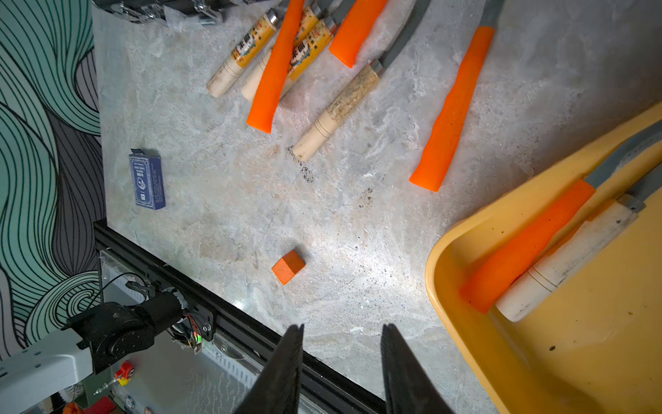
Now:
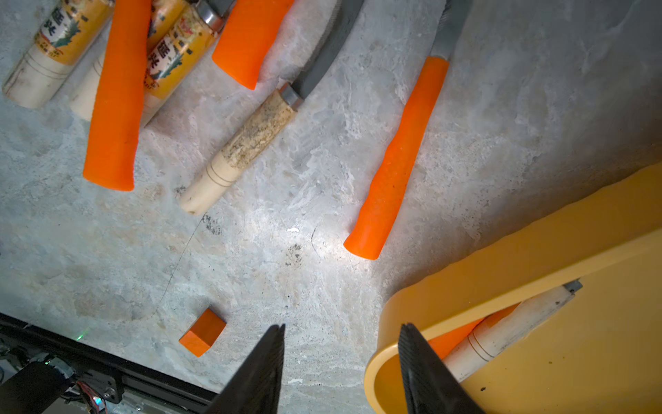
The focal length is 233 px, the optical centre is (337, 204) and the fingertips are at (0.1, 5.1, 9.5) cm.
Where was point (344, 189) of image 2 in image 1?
[411, 138]
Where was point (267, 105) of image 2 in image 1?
[360, 73]
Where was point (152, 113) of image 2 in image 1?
[285, 91]
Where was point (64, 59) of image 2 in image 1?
[242, 64]
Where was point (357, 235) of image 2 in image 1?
[420, 169]
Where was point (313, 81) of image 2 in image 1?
[393, 56]
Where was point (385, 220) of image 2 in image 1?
[445, 154]
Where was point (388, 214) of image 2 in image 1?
[447, 149]
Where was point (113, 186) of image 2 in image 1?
[263, 128]
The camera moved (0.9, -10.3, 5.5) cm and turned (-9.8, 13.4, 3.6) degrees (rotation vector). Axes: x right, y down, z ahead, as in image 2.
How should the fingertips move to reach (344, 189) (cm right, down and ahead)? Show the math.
Match in image 1: (411, 138)
Lens distortion: small
Corrected for the turn = (411, 138) rotated by (9.8, -13.4, -3.6) degrees = (351, 93)
Disparity in y = 93 - 189 = -96 px
Pixels from centre = 93 - 204 = -111 px
Depth = (focal length · move down - pixels from centre · move ahead) / disparity = (233 · (-10.3) - (-111) · 5.5) / (-96) = (-2399.9 - (-610.5)) / (-96) = -1789.4 / (-96) = 18.6 cm
Right of the camera = (x - centre x) · depth / focal length = (344 - 337) · 18.6 / 233 = 0.6 cm
Down from the camera = (y - centre y) · depth / focal length = (189 - 204) · 18.6 / 233 = -1.2 cm
From the fingertips = (right, down, depth) - fingertips = (0.6, -1.2, 18.6) - (0.1, 5.1, 9.5) = (0.5, -6.3, 9.1) cm
Between the fingers? no
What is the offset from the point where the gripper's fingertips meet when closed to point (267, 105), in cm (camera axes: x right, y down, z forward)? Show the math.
Match in image 1: (360, 73)
Lens distortion: small, but non-square pixels can throw off triangulation
Depth by eye ≈ 16.1 cm
Right of the camera ≈ -4.8 cm
Down from the camera ≈ -6.4 cm
From the fingertips = (right, down, depth) - fingertips = (-4.8, -6.4, 16.1) - (0.1, 5.1, 9.5) = (-4.9, -11.5, 6.6) cm
Between the fingers? no
